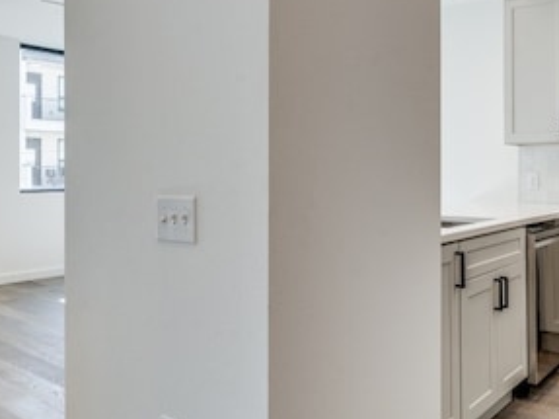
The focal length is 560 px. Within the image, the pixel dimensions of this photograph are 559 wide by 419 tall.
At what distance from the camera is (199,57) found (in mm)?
1418

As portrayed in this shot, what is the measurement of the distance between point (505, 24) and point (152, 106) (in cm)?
304

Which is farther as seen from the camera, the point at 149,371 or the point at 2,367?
the point at 2,367

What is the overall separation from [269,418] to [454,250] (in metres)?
1.11

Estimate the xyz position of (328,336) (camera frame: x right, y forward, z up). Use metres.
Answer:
(0.13, 1.49, -0.33)

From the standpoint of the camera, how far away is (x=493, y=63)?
4170mm

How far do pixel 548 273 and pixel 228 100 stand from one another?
7.58ft

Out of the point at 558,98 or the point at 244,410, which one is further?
the point at 558,98

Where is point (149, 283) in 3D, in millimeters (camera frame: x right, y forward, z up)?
(-353, 1609, -199)

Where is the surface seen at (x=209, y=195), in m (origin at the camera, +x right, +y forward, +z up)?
(-0.17, 1.42, 0.04)

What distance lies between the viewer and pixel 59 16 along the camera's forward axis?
16.4 ft

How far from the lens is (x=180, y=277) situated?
151 cm

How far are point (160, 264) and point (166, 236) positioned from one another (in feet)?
0.28

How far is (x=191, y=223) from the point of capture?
1.45m

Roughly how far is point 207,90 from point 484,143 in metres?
3.37

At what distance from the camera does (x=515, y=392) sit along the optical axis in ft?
9.41

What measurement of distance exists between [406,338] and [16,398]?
221 cm

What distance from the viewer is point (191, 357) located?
4.90 ft

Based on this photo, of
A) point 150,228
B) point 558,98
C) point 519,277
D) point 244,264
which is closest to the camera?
point 244,264

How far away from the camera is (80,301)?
6.10ft

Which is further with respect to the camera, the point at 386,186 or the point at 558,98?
the point at 558,98

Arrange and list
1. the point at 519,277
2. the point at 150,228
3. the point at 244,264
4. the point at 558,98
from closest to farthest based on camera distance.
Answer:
the point at 244,264 → the point at 150,228 → the point at 519,277 → the point at 558,98

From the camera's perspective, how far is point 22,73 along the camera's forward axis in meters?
6.05
